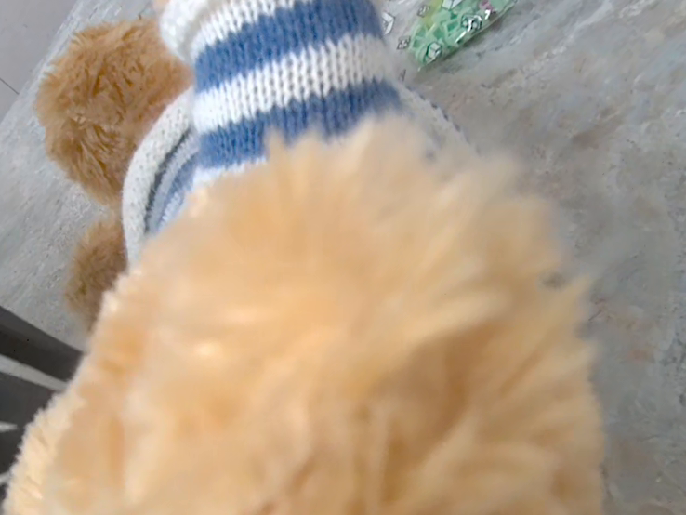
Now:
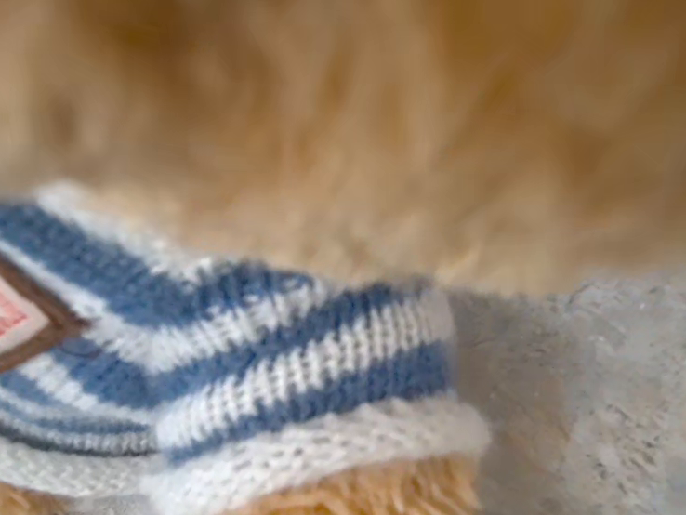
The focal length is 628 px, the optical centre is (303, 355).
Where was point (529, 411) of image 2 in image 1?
out of view
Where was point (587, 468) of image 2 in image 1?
out of view
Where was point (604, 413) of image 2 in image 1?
out of view
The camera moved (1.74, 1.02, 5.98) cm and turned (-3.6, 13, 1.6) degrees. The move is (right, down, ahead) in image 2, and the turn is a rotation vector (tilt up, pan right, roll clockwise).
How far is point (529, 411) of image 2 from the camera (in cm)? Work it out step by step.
In image 1: out of view, so can't triangulate
Depth by eye ~ 12.7 cm
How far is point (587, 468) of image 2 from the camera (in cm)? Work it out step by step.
In image 1: out of view, so can't triangulate
Depth by eye ~ 11.9 cm
